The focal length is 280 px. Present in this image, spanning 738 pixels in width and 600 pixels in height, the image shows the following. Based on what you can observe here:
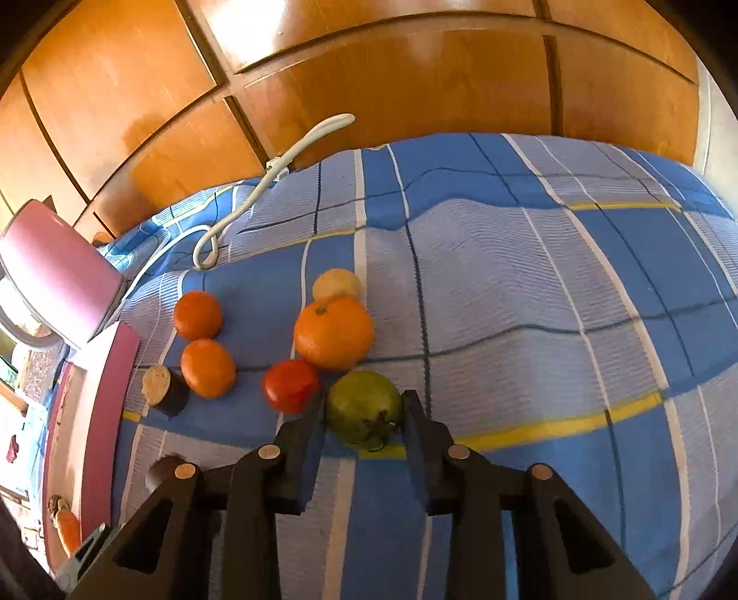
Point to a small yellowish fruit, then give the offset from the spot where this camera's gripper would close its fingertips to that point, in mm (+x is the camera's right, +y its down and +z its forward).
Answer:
(336, 285), offset (-16, -57, 30)

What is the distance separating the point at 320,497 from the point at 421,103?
0.374 m

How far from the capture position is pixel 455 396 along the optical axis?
0.122 metres

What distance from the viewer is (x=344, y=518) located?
4.06 inches

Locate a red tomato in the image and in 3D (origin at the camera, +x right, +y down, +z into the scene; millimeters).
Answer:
(291, 385), at (-34, 30, 131)

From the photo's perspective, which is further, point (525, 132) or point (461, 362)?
point (525, 132)

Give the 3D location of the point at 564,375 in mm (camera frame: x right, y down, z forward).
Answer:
(95, 25, 107)

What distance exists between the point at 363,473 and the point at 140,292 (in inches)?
12.64

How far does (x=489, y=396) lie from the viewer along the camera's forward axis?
0.115 meters

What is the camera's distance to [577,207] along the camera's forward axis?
164mm

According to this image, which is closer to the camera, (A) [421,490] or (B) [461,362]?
(A) [421,490]

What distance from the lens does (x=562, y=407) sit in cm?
9.9

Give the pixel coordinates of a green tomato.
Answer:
(364, 408)

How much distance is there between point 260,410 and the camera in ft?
0.486

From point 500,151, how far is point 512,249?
0.491ft

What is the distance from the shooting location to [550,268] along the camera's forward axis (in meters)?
0.144

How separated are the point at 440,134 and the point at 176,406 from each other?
0.358 m

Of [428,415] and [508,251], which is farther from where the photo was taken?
[508,251]

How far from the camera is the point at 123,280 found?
31.9 centimetres

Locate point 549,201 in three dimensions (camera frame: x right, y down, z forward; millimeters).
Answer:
(149, -96, 175)
